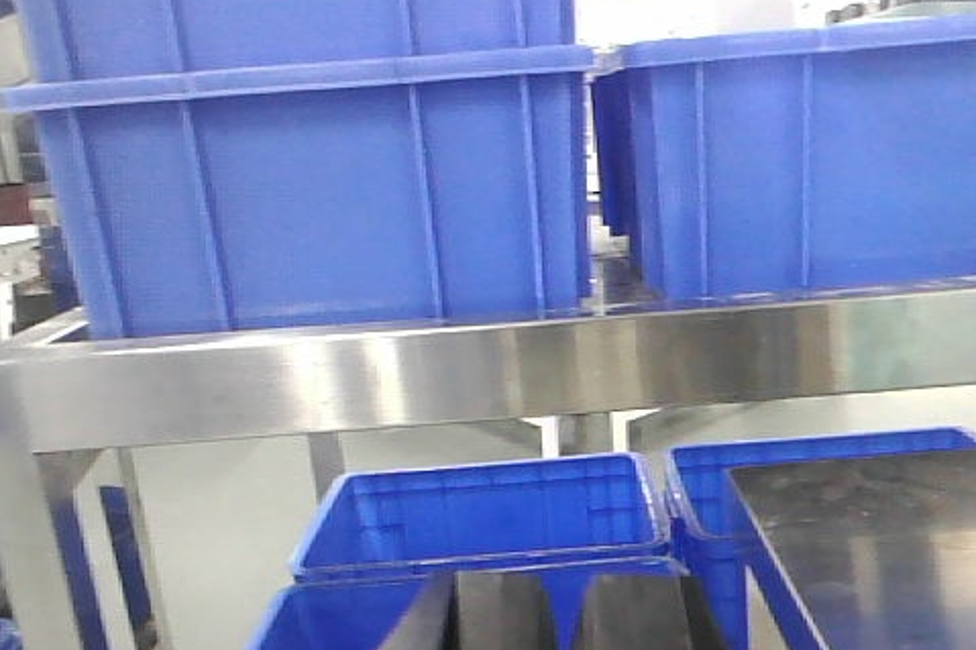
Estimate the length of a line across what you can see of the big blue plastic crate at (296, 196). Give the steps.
Physical span ≈ 32.5 cm
Edges: (62, 211), (585, 179)
Span in pixels = sqrt((585 - 62)^2 + (211 - 179)^2) = 524 px
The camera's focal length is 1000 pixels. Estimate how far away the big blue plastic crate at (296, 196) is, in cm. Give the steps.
Distance from the camera = focal length * physical span / span in pixels = 1000 * 32.5 / 524 = 62.0 cm
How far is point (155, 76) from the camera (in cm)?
58.6
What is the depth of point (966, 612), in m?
0.448
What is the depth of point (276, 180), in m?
0.625
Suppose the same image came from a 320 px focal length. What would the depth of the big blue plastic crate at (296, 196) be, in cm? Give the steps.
Distance from the camera = focal length * physical span / span in pixels = 320 * 32.5 / 524 = 19.8 cm
